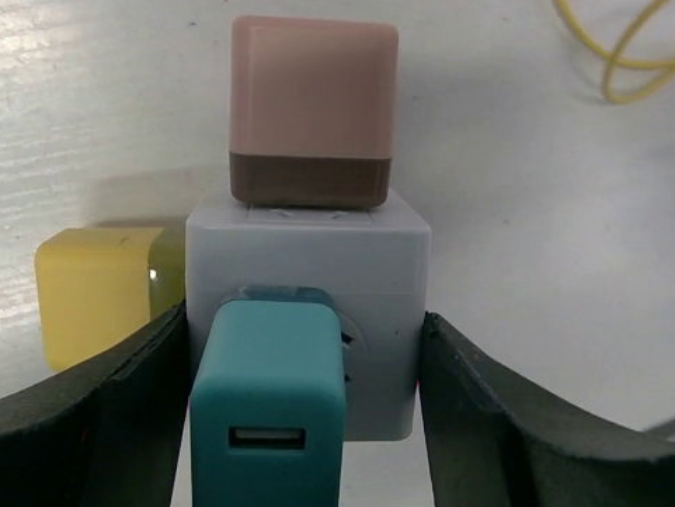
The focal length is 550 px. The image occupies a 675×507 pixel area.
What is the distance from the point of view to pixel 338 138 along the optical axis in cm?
13.4

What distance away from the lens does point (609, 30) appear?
0.230 m

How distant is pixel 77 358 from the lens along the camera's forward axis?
0.506ft

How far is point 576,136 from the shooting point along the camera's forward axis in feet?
0.782

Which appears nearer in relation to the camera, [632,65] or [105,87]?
[105,87]

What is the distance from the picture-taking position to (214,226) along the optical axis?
125 mm

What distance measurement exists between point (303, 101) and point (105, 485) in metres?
0.090

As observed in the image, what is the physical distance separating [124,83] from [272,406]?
13.6 centimetres

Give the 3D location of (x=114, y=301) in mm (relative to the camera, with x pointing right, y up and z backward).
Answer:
(-62, -13, -150)

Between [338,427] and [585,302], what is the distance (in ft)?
0.687

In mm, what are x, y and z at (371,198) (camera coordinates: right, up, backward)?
(9, 14, -140)

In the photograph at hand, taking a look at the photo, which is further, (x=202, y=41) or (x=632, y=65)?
(x=632, y=65)

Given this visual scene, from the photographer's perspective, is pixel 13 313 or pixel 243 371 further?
pixel 13 313

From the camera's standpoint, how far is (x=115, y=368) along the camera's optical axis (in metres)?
0.097

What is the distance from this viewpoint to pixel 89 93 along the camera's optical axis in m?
0.177

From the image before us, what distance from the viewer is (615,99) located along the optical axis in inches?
9.43

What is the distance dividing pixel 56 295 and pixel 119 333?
20mm

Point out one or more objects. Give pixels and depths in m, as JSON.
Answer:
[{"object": "teal USB charger", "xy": [267, 436], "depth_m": 0.092}, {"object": "brown plug", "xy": [315, 113], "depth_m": 0.132}, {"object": "white cube socket", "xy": [306, 267], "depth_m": 0.128}, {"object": "yellow plug", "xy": [97, 294], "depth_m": 0.150}]
